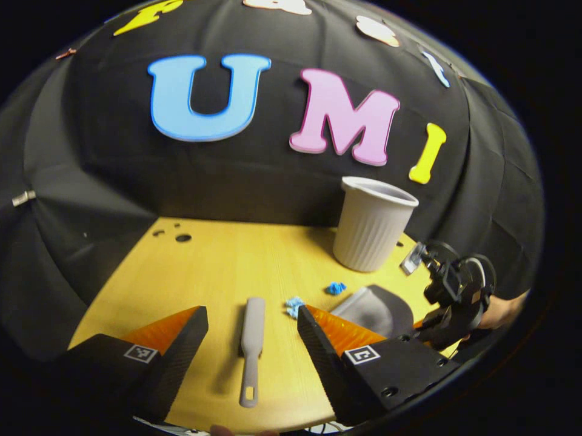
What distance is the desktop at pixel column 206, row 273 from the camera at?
43.0 cm
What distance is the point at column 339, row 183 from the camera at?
58.8 cm
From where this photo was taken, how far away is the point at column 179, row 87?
30.4 cm
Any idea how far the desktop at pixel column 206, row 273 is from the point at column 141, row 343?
39.9 cm
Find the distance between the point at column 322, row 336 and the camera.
9.5 cm
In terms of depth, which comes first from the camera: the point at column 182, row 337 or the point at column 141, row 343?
the point at column 141, row 343
